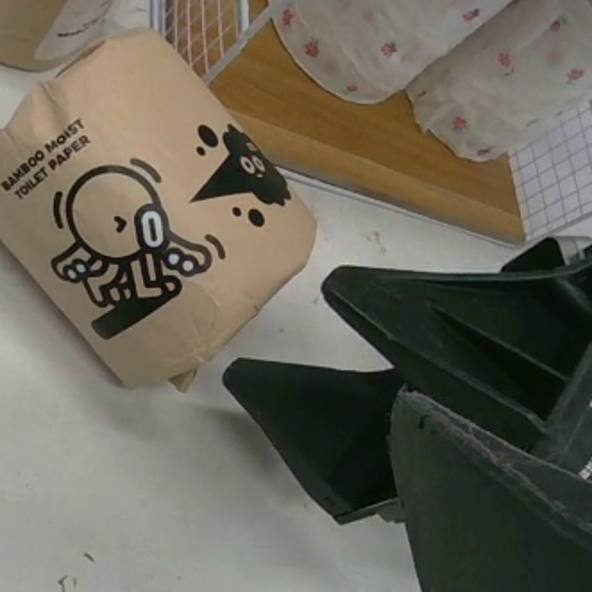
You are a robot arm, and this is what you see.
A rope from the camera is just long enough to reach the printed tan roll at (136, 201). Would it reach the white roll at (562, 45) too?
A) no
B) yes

A

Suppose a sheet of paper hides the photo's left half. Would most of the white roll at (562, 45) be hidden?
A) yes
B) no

B

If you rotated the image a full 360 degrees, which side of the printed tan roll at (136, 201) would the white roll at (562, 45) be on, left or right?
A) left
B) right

B

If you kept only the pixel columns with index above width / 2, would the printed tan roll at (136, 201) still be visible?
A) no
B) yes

A

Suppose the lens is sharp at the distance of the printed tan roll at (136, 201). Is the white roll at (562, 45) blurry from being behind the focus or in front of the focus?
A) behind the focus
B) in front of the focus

A

